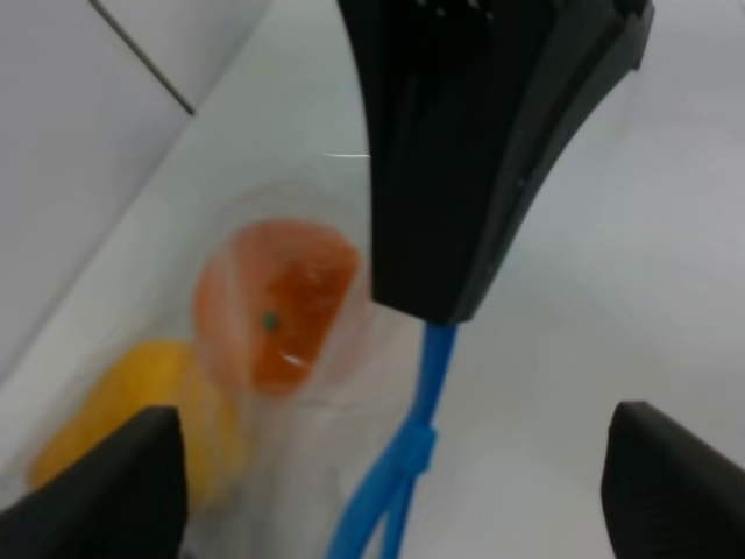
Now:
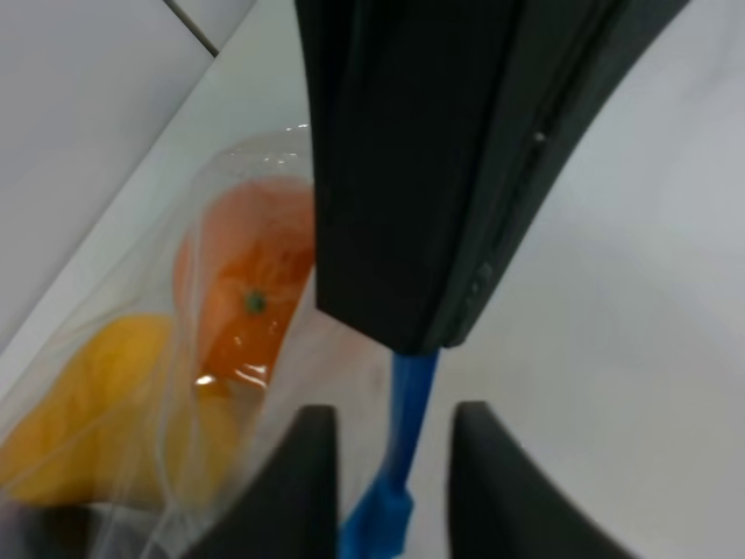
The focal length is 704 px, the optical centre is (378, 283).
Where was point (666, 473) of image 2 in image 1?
hidden
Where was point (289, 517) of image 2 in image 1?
on the gripper
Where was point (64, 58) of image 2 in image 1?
[57, 119]
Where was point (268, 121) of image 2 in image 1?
[250, 172]
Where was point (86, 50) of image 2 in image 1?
[77, 111]
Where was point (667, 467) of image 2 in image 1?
hidden
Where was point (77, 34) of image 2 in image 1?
[69, 97]
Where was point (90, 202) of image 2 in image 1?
[79, 250]
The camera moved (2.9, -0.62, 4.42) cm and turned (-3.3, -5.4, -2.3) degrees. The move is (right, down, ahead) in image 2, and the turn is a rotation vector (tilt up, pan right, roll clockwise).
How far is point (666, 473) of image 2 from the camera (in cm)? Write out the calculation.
In image 1: hidden, so can't triangulate
Estimated depth ≈ 24.0 cm
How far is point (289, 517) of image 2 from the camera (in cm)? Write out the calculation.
In image 1: it moves with the camera, so can't triangulate
Estimated depth ≈ 8.6 cm
